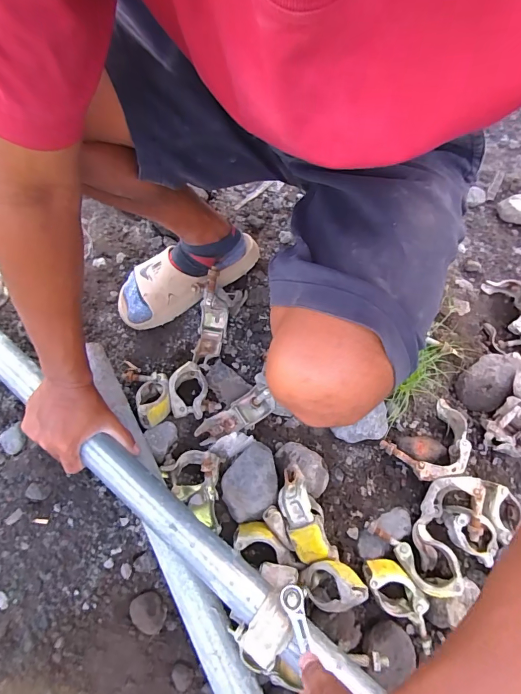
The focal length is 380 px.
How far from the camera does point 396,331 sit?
1.058 feet

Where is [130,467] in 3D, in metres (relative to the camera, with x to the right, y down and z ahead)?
(-0.165, 0.152, 0.486)

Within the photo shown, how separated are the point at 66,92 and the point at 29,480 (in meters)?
0.50

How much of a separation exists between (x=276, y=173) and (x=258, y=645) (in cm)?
56.4

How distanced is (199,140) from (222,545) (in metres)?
0.47

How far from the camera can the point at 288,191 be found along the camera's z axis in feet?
2.79

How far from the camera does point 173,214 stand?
1.841 feet

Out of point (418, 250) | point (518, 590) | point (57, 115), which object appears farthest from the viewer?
point (418, 250)

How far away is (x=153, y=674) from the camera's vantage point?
18.78 inches

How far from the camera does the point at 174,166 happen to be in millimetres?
436

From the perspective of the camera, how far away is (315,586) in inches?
20.54

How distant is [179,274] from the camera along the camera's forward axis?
65.7 cm

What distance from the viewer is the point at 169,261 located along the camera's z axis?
657 mm

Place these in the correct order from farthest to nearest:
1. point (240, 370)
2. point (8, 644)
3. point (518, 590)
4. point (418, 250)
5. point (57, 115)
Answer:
1. point (240, 370)
2. point (8, 644)
3. point (418, 250)
4. point (57, 115)
5. point (518, 590)

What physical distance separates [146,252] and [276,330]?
1.629 feet

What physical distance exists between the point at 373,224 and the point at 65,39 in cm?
26.3

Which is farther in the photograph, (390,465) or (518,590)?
(390,465)

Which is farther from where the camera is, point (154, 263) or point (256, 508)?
point (154, 263)

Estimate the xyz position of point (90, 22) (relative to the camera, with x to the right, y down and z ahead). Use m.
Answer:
(-0.109, -0.210, 0.248)

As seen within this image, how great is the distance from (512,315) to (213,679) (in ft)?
2.52

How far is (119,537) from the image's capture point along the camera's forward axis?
0.54 meters

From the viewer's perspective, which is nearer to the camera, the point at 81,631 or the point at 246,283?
the point at 81,631

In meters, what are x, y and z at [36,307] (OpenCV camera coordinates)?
(-0.231, -0.041, 0.397)
